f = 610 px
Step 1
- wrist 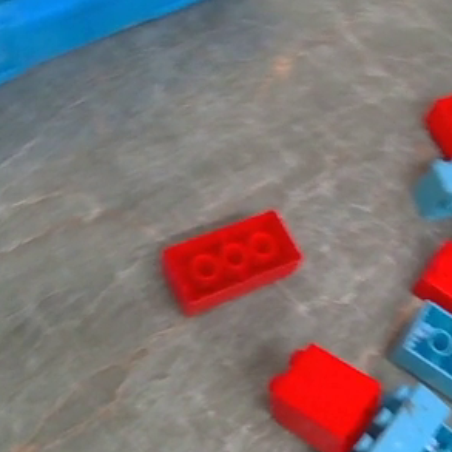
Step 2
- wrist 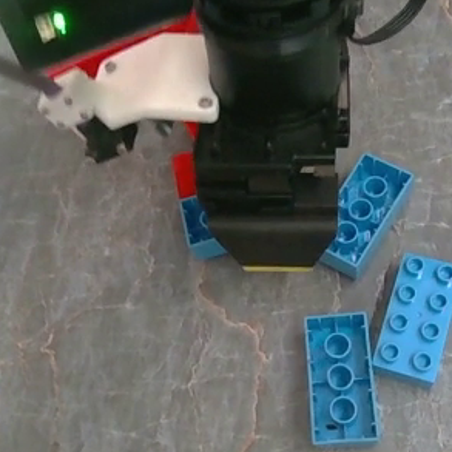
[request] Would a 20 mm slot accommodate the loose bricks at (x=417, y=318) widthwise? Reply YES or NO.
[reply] NO
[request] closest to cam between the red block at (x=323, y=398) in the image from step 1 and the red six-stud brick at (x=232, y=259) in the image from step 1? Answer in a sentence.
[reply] I'd say the red block.
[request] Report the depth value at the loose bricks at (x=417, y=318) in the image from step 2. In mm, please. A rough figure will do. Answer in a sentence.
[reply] It's 306 mm away.
